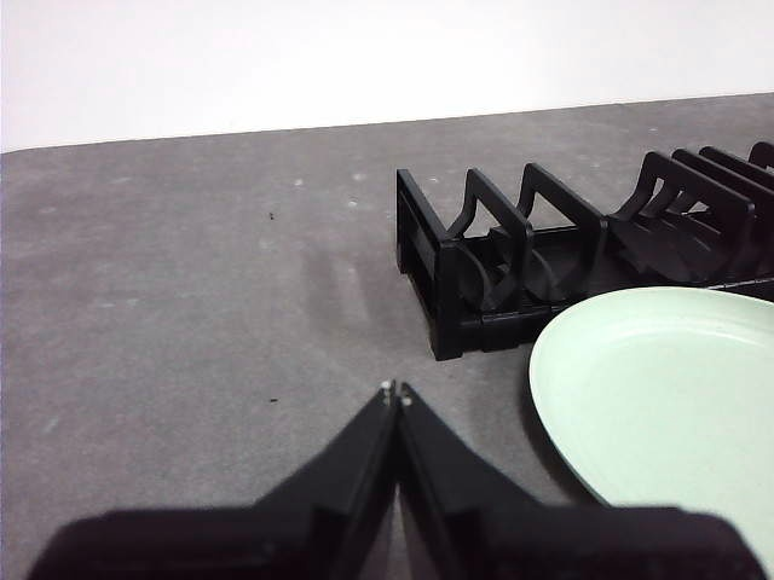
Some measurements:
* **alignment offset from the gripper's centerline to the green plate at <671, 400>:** Right by 14.9cm and down by 8.8cm
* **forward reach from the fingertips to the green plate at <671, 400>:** 14.4cm
